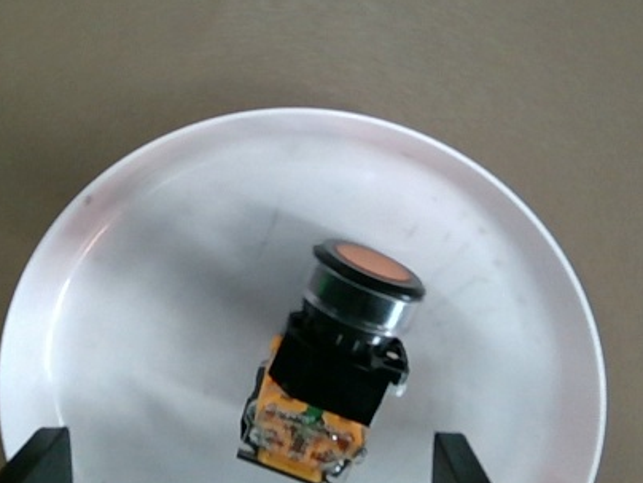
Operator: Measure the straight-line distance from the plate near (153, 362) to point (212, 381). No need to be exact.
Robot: Just about 20 millimeters.
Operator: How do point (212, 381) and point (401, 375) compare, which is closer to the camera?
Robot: Point (401, 375) sits closer.
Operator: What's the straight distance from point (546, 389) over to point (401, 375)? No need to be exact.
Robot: Roughly 54 millimeters.
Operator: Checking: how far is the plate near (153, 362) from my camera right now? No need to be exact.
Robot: That's 203 millimeters.
